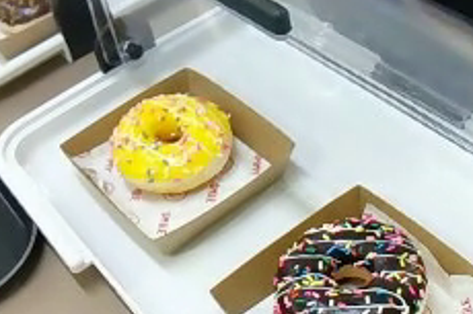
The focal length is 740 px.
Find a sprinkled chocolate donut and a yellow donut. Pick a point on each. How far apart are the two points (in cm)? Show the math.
Sprinkled chocolate donut: pixel (352, 284), depth ≈ 43.8 cm
Yellow donut: pixel (173, 140), depth ≈ 58.5 cm
Difference in the image plane ≈ 14.6 cm
Depth difference = 58.5 − 43.8 = 14.7 cm
Straight-line distance = √(difference in the image plane² + depth difference²) = √(14.6² + 14.7²) = 20.7 cm
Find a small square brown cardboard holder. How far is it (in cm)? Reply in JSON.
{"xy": [251, 126], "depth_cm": 57.1}
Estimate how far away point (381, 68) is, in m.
0.344
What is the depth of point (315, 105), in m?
0.615
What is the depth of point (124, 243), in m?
0.531
